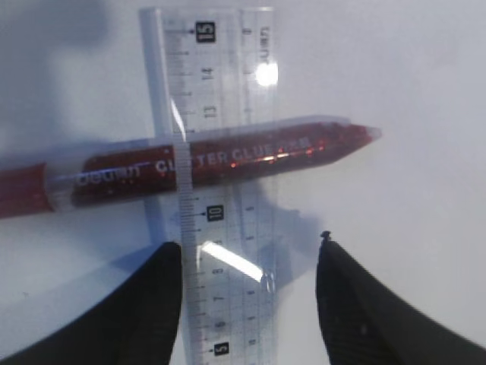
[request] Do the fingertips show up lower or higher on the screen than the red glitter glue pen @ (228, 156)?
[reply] Lower.
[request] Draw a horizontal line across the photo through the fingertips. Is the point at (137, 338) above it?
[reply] No.
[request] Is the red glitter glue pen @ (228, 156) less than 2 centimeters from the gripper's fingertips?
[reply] No.
